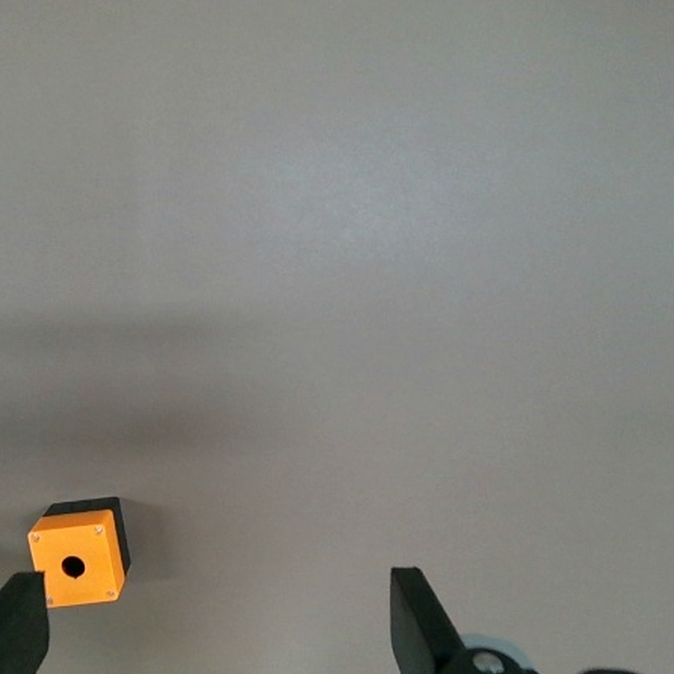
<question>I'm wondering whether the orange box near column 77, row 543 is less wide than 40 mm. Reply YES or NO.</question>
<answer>NO</answer>
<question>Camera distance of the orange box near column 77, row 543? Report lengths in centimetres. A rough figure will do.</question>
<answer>53 cm</answer>
